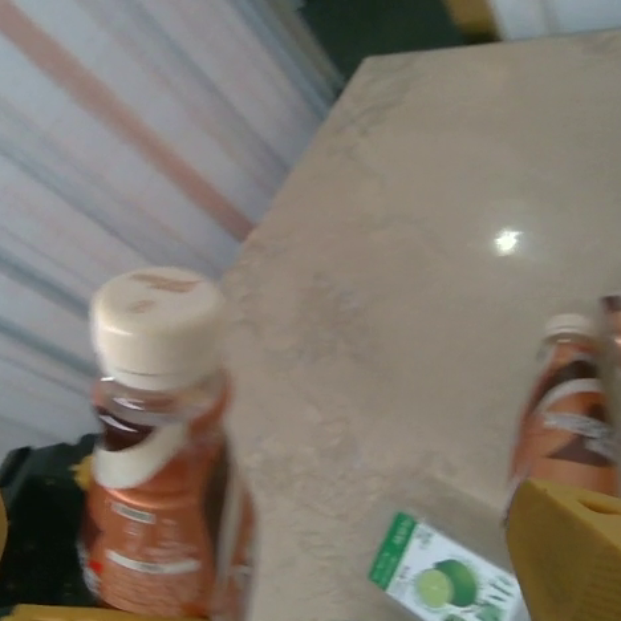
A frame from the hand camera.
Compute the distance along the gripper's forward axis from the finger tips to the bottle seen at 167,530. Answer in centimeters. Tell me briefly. Approx. 3.4 cm.
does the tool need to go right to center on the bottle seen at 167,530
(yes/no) no
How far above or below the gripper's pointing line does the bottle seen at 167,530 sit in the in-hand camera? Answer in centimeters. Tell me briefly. Jog 4.6 cm down.
